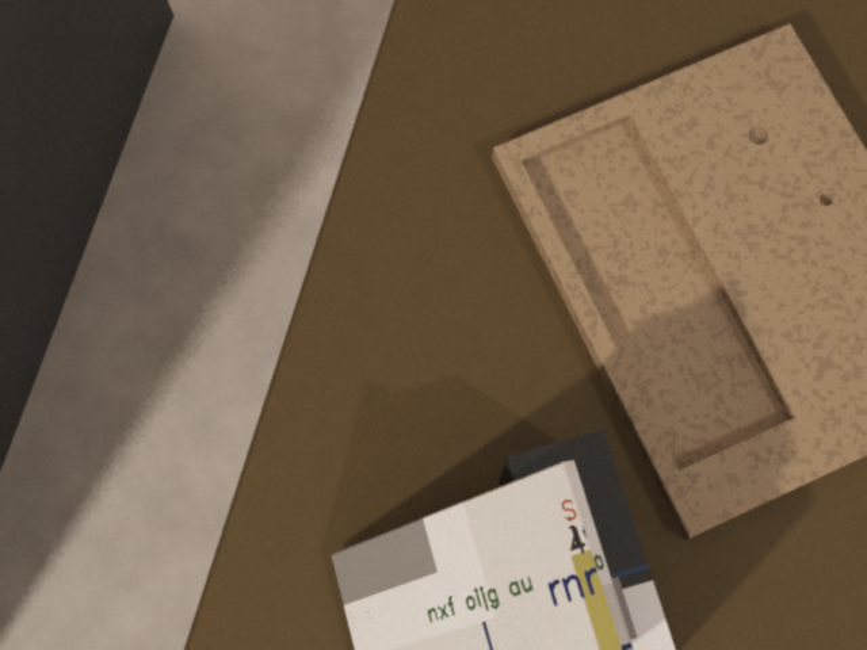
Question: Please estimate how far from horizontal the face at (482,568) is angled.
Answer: 43 degrees

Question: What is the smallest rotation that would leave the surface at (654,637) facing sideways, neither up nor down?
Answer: 90 degrees

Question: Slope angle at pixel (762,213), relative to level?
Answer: 0 degrees

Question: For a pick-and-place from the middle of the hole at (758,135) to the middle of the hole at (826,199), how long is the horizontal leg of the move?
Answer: 4 cm

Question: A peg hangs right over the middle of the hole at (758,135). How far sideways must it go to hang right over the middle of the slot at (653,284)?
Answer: 7 cm

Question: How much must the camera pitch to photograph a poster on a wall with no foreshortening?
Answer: 74 degrees

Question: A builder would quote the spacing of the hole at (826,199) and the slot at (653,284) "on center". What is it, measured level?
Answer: 8 cm

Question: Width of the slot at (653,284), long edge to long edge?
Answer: 5 cm

